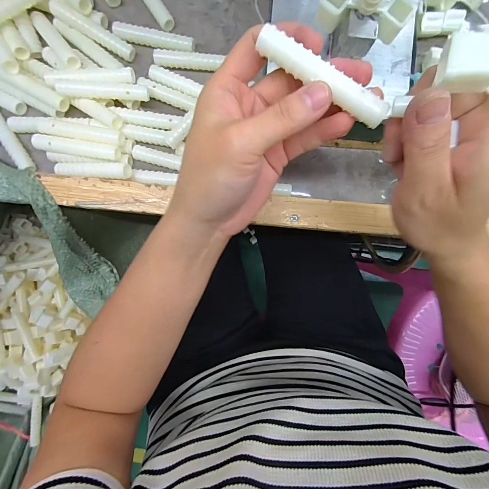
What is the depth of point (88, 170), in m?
0.259
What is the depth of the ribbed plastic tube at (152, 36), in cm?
28.1
